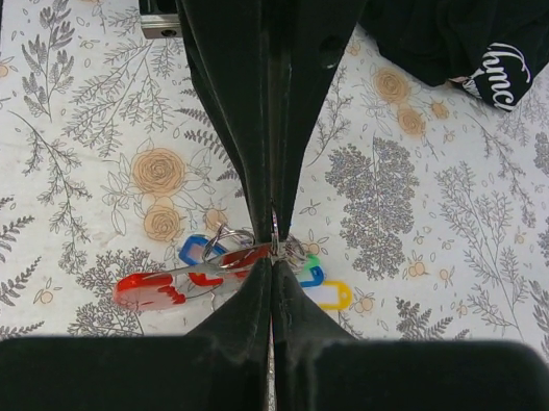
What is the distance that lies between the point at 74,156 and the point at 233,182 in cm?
11.8

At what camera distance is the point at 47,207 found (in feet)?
0.925

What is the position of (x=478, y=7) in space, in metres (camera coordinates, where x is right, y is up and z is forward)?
(0.180, 0.175, 0.362)

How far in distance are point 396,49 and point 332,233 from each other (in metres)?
0.188

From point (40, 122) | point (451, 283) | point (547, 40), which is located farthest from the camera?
point (547, 40)

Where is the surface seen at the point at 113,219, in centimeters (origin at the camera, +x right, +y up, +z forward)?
(-11.6, -1.0, 29.1)

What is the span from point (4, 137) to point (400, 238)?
1.033 feet

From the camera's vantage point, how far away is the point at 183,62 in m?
0.346

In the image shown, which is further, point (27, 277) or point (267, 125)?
point (27, 277)

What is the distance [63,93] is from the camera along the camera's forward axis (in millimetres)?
310

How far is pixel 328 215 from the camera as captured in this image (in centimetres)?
33.7

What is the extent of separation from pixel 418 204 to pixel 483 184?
0.262 ft

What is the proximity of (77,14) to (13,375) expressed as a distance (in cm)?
37.3

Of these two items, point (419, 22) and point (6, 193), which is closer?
point (6, 193)

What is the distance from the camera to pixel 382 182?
360mm

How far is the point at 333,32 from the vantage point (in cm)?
11.0

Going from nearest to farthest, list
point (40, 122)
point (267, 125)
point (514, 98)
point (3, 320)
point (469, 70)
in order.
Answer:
point (267, 125) < point (3, 320) < point (40, 122) < point (469, 70) < point (514, 98)

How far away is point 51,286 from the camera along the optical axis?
0.267m

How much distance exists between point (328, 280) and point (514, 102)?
26.5 centimetres

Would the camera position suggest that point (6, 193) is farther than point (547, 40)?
No

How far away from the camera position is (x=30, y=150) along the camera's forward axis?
0.291 m

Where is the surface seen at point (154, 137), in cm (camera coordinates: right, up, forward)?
(-9.3, 5.2, 31.8)

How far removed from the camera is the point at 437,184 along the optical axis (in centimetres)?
37.5
